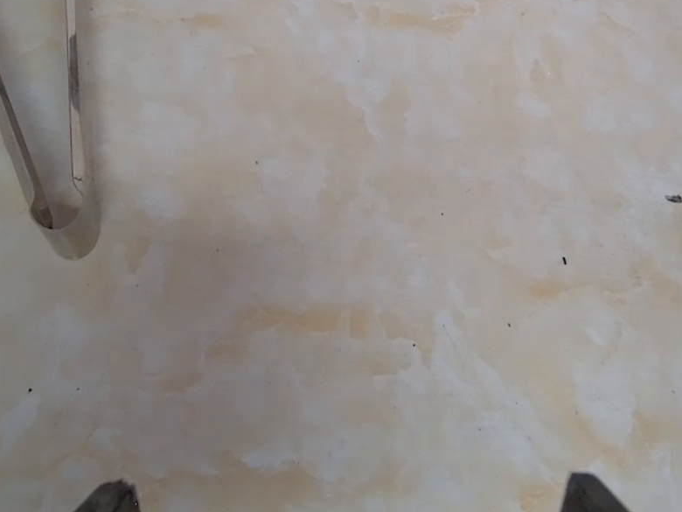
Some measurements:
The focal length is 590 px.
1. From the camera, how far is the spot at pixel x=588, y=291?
9.6 inches
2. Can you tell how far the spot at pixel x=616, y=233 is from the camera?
10.1 inches
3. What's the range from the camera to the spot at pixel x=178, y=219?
8.7 inches
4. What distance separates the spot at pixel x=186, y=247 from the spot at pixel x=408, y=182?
3.7 inches
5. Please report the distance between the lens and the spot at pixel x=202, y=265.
8.5 inches
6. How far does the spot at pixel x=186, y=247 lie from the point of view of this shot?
8.6 inches
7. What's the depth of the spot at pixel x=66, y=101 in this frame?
9.0 inches
